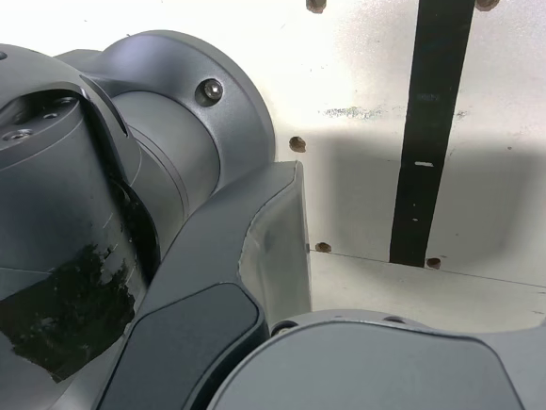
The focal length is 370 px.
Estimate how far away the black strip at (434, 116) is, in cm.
15.7
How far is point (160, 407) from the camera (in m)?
0.06
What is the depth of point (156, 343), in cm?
6.5
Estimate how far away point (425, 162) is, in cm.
17.7
